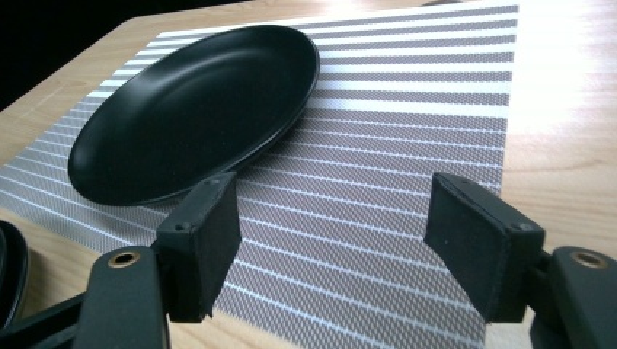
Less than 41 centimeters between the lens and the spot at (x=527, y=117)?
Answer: Yes
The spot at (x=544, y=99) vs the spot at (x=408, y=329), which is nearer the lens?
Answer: spot at (x=408, y=329)
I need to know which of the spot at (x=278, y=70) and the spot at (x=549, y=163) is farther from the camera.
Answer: spot at (x=278, y=70)
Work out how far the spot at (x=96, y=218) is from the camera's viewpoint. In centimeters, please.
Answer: 23.3
